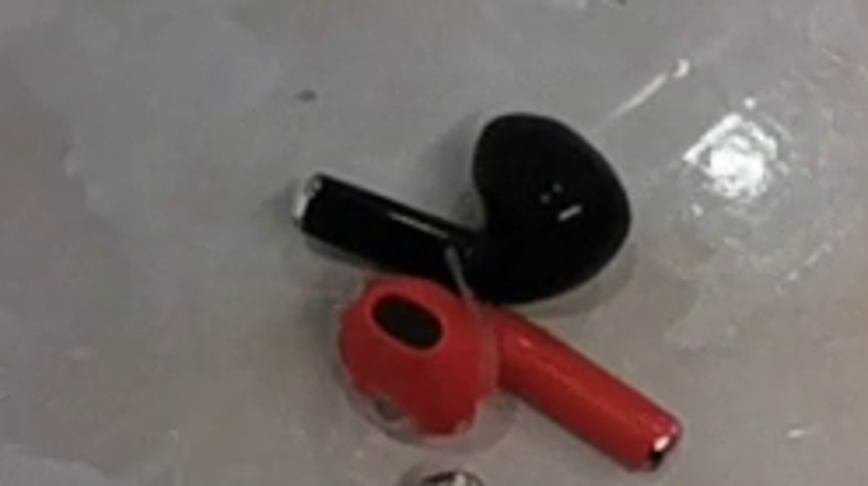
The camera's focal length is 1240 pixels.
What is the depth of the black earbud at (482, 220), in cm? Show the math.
Physical span ≈ 2.6 cm
Opposite edges: (360, 261), (612, 177)
Apparent span = √((612 - 360)² + (261 - 177)²) = 266 px
Depth = focal length · physical span / apparent span = 1240 · 2.6 / 266 = 12.1 cm
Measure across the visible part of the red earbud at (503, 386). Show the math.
Physical span ≈ 3.2 cm
Opposite edges: (340, 323), (666, 450)
Apparent span = √((666 - 340)² + (450 - 323)²) = 350 px
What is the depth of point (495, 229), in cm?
11.6
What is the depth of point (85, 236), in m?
0.123
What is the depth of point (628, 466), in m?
0.113
